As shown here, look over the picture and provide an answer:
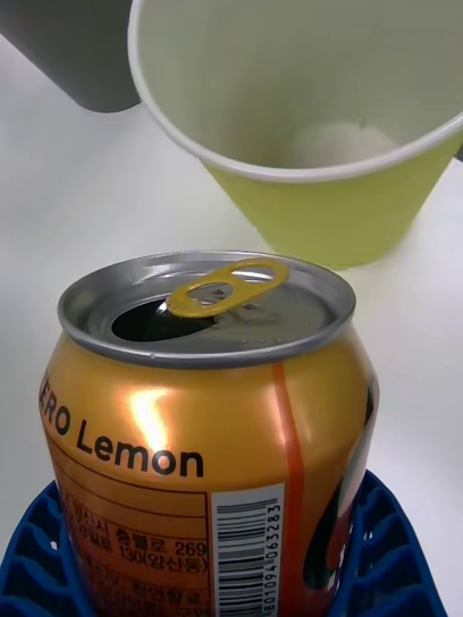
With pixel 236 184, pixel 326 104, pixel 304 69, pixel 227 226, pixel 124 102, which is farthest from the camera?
pixel 124 102

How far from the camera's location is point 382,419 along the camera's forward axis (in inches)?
15.42

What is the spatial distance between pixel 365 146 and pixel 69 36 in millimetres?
301

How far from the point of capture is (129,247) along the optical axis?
19.62 inches

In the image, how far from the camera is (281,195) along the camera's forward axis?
0.745 ft

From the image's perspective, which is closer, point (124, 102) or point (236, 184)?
point (236, 184)

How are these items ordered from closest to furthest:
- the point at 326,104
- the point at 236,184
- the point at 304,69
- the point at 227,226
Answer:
the point at 236,184, the point at 304,69, the point at 326,104, the point at 227,226

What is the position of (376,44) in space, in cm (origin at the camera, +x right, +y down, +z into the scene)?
(11.2, -20.5, 35.2)

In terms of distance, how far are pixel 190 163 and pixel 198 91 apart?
0.190m

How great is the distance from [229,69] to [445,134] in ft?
0.676

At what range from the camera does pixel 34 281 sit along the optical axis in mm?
517

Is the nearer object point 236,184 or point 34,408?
point 236,184

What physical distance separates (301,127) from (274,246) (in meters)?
0.142

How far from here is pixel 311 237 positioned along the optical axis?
30.1 cm

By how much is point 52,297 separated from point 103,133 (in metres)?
0.212

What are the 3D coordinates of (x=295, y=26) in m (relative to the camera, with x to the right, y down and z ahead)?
(0.049, -0.214, 0.343)

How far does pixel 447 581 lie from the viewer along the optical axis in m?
0.351

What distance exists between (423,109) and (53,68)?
1.207ft

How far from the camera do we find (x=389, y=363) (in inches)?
15.75

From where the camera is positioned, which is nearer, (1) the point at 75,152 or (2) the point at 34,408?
(2) the point at 34,408

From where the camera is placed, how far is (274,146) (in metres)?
0.439

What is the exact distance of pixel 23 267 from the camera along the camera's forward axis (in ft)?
1.728

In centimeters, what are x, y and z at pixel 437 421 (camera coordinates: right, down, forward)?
(17.5, 9.6, 38.0)
